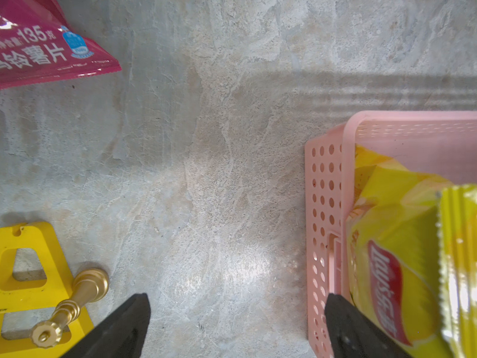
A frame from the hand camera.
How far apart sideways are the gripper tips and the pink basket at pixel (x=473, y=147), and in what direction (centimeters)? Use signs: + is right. 32.6
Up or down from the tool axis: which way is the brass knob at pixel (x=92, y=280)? down
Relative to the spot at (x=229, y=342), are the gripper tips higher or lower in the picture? higher
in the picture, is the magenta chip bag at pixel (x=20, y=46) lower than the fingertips no
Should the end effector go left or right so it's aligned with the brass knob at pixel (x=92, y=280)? left
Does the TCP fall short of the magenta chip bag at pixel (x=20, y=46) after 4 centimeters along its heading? yes
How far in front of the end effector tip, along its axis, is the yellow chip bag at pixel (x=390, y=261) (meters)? 0.007
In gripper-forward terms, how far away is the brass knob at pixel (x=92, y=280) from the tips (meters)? 0.068
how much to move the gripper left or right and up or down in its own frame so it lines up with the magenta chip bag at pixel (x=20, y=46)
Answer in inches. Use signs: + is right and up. (-5.4, 4.2)
